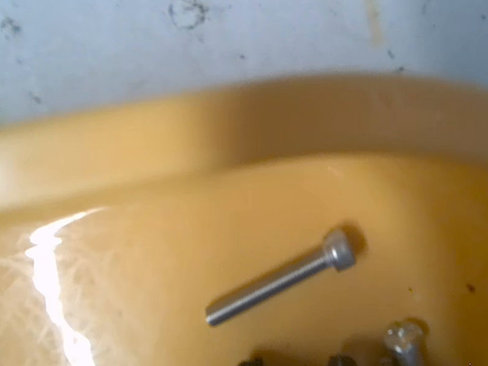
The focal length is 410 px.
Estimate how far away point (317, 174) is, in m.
0.10
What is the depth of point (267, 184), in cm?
9.5
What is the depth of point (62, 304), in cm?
9.2
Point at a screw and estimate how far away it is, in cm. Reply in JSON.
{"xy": [334, 252], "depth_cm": 9.4}
